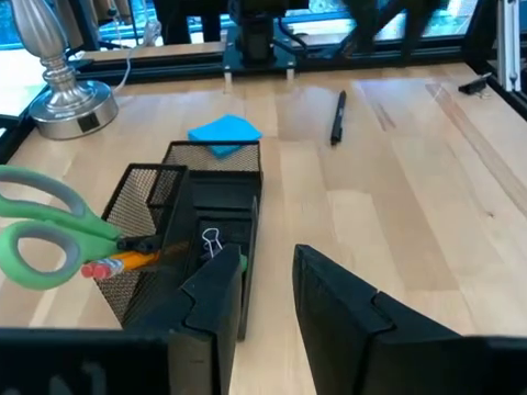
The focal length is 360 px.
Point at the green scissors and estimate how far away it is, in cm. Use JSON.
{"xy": [74, 229], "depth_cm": 22.0}
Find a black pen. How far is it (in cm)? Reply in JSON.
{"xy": [335, 137], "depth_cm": 46.2}
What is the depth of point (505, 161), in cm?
41.1
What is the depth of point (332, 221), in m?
0.368
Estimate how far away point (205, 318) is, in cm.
6.2
